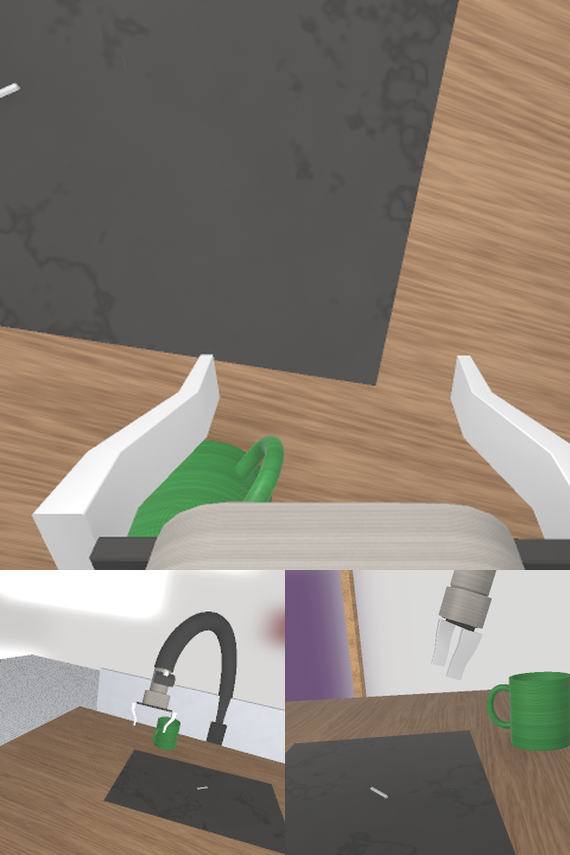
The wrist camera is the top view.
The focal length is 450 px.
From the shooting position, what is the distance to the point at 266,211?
266 millimetres

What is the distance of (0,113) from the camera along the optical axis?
0.860 feet

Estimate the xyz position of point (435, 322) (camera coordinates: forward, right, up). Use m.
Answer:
(0.273, 0.094, -0.024)

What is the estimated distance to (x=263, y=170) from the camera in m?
0.26

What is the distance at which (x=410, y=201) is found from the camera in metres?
0.26

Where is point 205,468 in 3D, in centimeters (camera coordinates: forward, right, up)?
(25.2, -4.3, -10.1)

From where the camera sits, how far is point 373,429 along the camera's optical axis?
0.925ft

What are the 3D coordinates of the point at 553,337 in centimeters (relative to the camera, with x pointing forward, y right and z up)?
(27.3, 17.1, -3.4)

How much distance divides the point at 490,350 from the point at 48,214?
0.27 m

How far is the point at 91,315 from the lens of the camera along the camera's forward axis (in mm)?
275

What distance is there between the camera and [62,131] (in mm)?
263

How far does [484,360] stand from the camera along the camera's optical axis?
0.904ft

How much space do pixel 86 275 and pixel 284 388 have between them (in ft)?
0.43

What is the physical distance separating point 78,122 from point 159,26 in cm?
6.7

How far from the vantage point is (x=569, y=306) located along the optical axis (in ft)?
0.89
